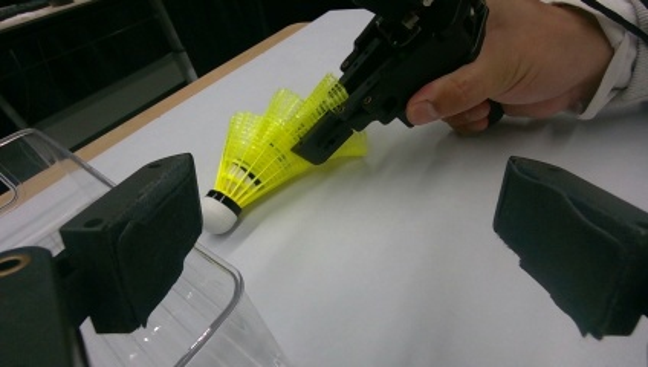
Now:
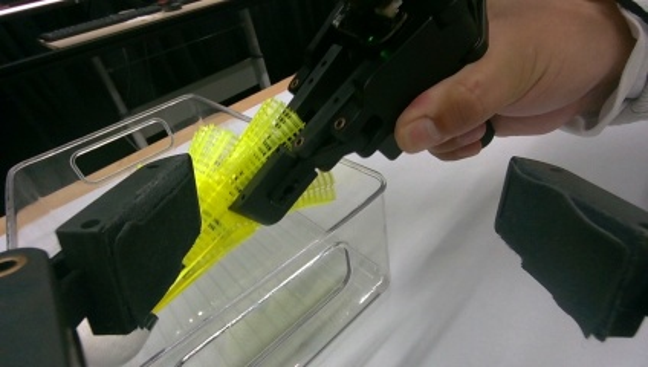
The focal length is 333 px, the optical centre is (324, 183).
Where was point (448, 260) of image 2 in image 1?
[368, 334]
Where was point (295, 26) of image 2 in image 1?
[219, 14]
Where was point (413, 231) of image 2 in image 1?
[326, 292]
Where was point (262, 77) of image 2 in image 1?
[188, 72]
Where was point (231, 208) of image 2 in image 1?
moved
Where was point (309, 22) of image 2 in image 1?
[234, 8]
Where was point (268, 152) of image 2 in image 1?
moved
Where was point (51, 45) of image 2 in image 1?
out of view
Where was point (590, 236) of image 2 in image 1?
on the gripper
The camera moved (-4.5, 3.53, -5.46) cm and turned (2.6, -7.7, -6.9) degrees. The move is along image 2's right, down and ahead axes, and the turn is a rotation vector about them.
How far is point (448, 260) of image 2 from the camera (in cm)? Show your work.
Match in image 1: (368, 334)
Lens distortion: small
Without the rotation = (368, 334) rotated by (-2.6, 7.7, 6.9) degrees = (396, 364)
Parallax in y = 364 − 260 = 104 px
Pixels from centre = 364 − 183 = 181 px
Depth = (focal length × move down − pixels from centre × move ahead) ÷ parallax = (333 × 3.53 − 181 × (-5.46)) ÷ 104 = (1175.49 − (-988.26)) ÷ 104 = 2163.75 ÷ 104 = 20.8 cm
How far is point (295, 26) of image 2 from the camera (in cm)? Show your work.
Match in image 1: (219, 14)
Lens distortion: small
Without the rotation = (219, 14) rotated by (-2.6, 7.7, 6.9) degrees = (287, 29)
Parallax in x = 287 − 295 = -8 px, too small to triangulate
Depth by eye ≈ 191.8 cm
